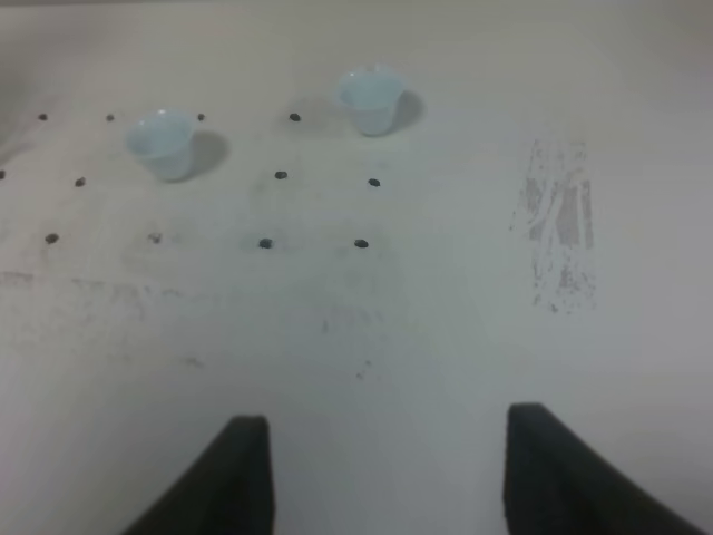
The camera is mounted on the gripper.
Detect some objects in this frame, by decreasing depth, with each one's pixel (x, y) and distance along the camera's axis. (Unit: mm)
light blue cup: [371, 96], 551 mm
light blue cup: [162, 140], 539 mm

